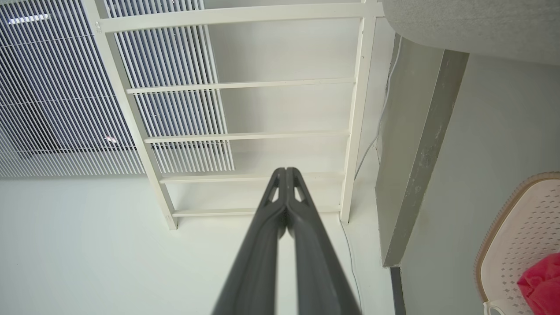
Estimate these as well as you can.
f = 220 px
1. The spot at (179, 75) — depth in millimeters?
762 mm
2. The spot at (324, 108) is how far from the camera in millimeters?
1021 mm
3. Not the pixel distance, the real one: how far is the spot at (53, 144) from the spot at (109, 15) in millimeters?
856 mm
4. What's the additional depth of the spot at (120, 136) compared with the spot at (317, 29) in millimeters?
189 mm
